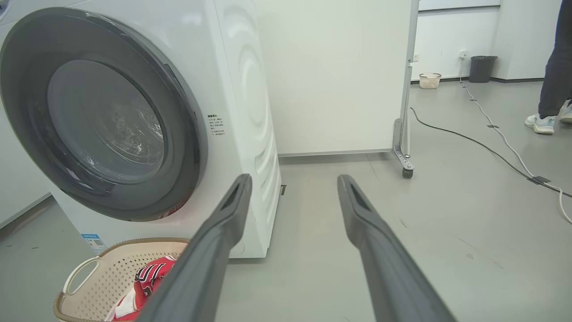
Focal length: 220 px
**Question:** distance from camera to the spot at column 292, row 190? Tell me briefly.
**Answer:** The spot at column 292, row 190 appears at a camera distance of 0.913 m.

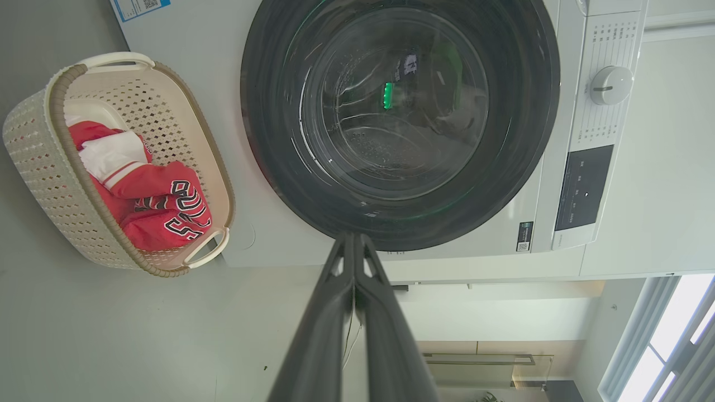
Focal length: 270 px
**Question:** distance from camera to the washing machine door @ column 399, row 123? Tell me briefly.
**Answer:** The washing machine door @ column 399, row 123 appears at a camera distance of 0.445 m.

